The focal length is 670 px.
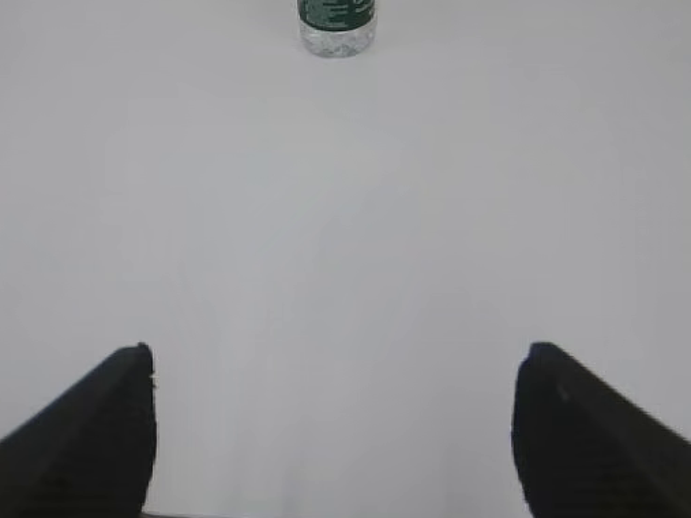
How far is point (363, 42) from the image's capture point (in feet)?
1.694

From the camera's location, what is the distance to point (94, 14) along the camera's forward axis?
0.557m

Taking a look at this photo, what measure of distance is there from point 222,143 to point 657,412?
317 mm

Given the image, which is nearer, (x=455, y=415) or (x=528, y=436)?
(x=528, y=436)

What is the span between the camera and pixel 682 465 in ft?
0.265

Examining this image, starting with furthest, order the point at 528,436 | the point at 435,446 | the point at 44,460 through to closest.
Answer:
the point at 435,446 > the point at 528,436 > the point at 44,460

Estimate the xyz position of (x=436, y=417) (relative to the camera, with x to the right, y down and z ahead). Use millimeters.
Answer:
(47, 82, 354)

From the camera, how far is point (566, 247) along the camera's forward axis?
16.22 inches

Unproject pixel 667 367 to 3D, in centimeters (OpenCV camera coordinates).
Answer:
(17.2, 5.8, 36.7)

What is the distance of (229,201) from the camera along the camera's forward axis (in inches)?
17.30

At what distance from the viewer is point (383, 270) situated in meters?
0.405

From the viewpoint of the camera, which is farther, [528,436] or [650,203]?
[650,203]

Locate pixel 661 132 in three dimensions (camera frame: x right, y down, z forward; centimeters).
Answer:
(21.8, -8.7, 46.4)

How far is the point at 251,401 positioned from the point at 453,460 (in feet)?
0.356

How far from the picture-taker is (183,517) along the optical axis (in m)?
0.331

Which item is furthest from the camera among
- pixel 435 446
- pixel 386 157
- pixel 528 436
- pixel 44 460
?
pixel 386 157

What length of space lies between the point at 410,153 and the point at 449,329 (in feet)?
0.453

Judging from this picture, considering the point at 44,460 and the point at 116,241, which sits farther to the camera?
the point at 116,241

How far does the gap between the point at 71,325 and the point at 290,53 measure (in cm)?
26.7

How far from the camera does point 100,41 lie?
0.536 metres

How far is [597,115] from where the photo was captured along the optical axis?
1.563ft

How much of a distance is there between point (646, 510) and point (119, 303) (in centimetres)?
35.9

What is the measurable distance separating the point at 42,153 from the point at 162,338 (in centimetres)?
18.2
